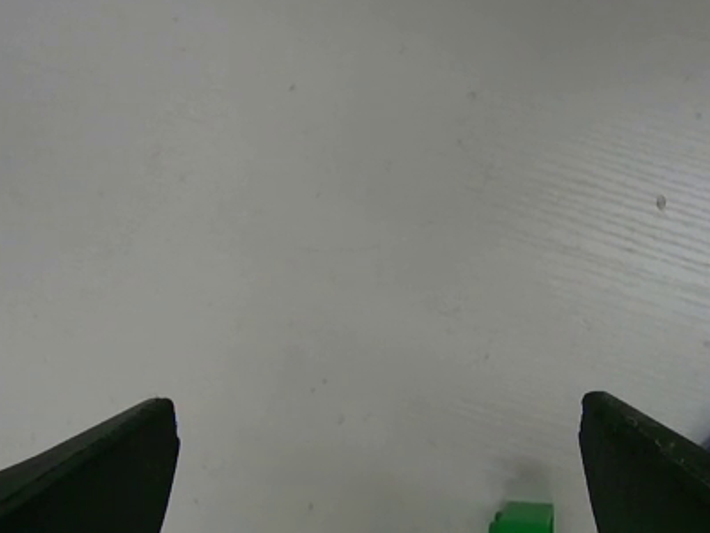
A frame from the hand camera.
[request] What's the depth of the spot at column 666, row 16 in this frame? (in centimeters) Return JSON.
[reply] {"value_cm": 28.6}
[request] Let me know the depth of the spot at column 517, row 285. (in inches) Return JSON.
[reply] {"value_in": 11.7}
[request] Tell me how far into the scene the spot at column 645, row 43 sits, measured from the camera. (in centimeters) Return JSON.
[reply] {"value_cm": 28.8}
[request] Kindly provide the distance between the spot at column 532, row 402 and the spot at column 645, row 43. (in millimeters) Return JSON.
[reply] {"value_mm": 156}
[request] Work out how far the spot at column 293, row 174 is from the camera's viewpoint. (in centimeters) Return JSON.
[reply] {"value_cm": 33.6}
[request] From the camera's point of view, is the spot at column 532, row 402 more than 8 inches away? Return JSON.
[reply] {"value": true}
